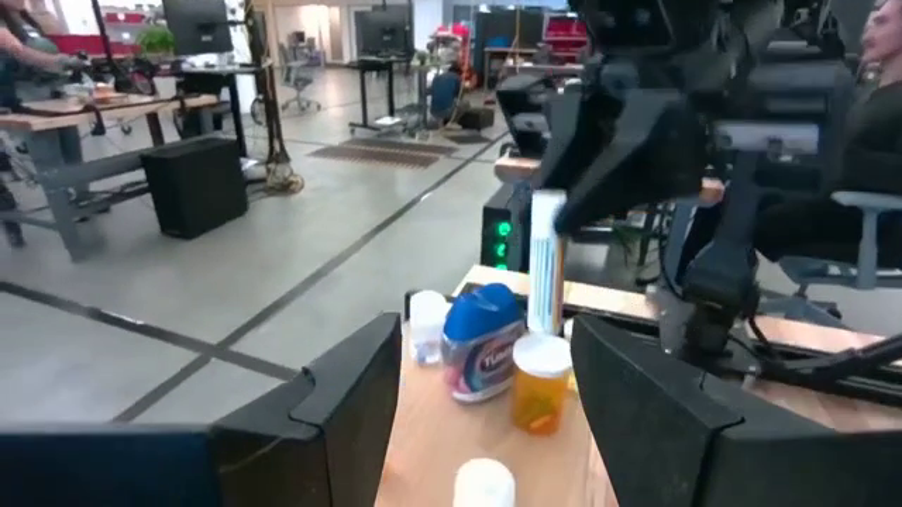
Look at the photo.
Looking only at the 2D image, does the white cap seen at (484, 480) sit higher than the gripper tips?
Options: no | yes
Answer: no
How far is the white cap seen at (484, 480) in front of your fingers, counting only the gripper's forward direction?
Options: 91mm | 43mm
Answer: 91mm
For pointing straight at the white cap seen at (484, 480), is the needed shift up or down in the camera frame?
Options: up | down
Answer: down
